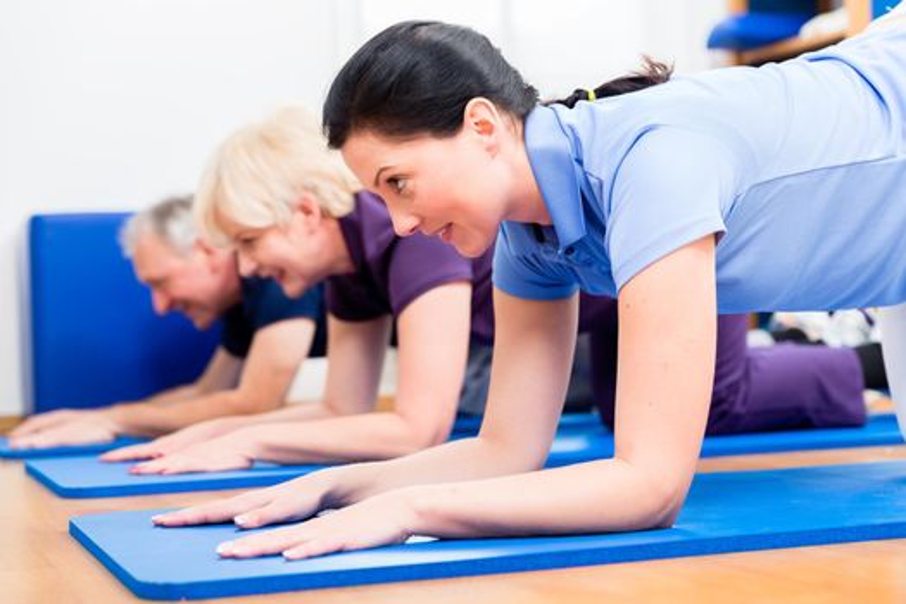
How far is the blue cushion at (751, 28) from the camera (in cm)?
464.1
